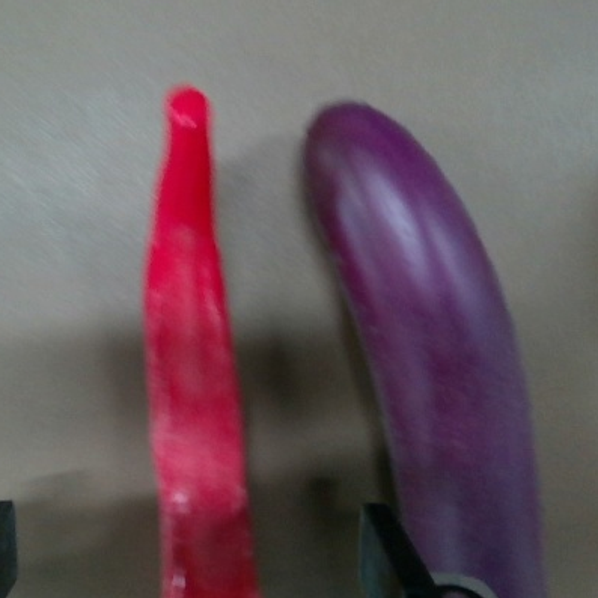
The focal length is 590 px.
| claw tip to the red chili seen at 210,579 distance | 0.018 metres. |
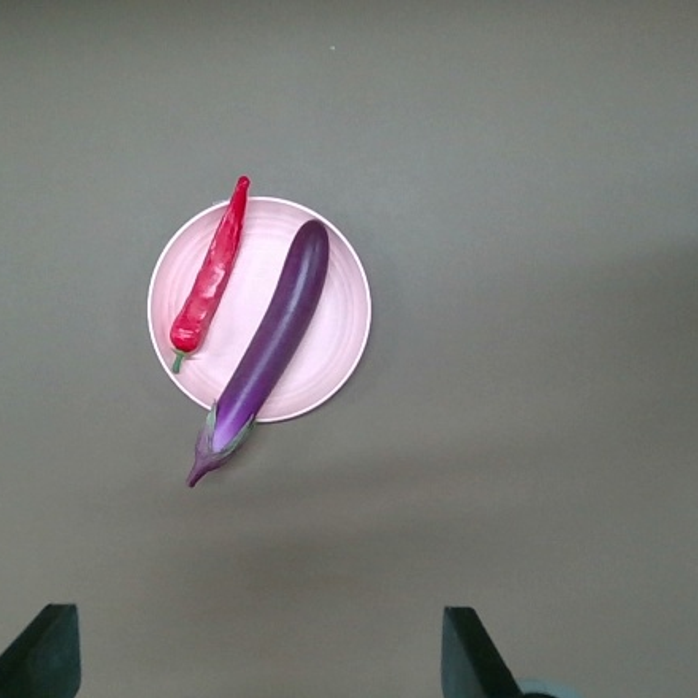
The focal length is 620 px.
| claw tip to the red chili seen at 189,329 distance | 0.403 metres. |
